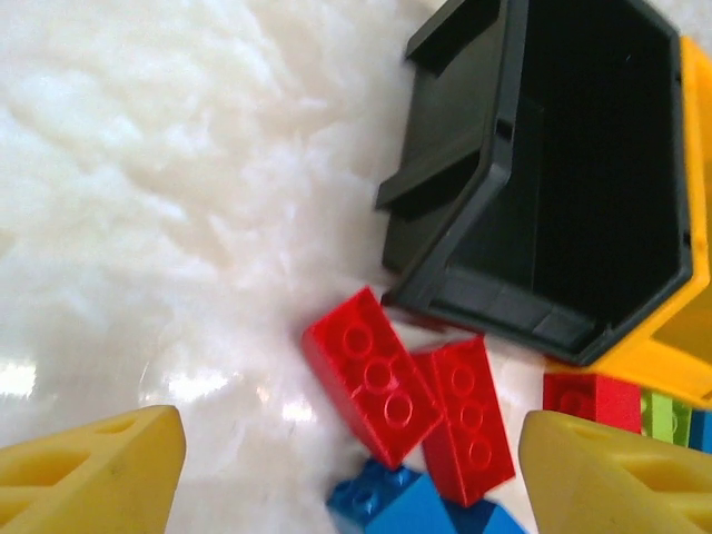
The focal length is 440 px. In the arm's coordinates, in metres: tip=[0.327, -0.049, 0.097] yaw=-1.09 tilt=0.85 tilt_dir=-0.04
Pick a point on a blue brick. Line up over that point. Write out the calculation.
Blue brick: pixel (384, 501)
Where the gripper would land: (240, 409)
Error right in the image ≈ 0.047 m
Error up in the image ≈ -0.031 m
Image right, in the arm's axes = (cos(yaw), sin(yaw)) = (cos(-1.09), sin(-1.09)) = (0.462, -0.887)
Image up, in the arm's axes = (-sin(yaw), cos(yaw)) = (0.887, 0.462)
Move = error right · image right + error up · image up = 0.047 · (0.462, -0.887) + (-0.031) · (0.887, 0.462) = (-0.006, -0.056) m
New position = tip + move = (0.327, -0.049) + (-0.006, -0.056) = (0.321, -0.105) m
Length of the move = √((-0.006)² + (-0.056)²) = 0.056 m
Already lined up (within 0.02 m)? 0.056 ≥ 0.02, so no
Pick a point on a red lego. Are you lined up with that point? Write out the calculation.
Red lego: pixel (369, 375)
Where the gripper would land: (240, 409)
Error right in the image ≈ 0.045 m
Error up in the image ≈ 0.013 m
Image right, in the arm's axes = (cos(yaw), sin(yaw)) = (cos(-1.09), sin(-1.09)) = (0.462, -0.887)
Image up, in the arm's axes = (-sin(yaw), cos(yaw)) = (0.887, 0.462)
Move = error right · image right + error up · image up = 0.045 · (0.462, -0.887) + 0.013 · (0.887, 0.462) = (0.032, -0.034) m
New position = tip + move = (0.327, -0.049) + (0.032, -0.034) = (0.359, -0.083) m
Length of the move = √(0.032² + (-0.034)²) = 0.047 m
Lined up (within 0.02 m)? 0.047 ≥ 0.02, so no
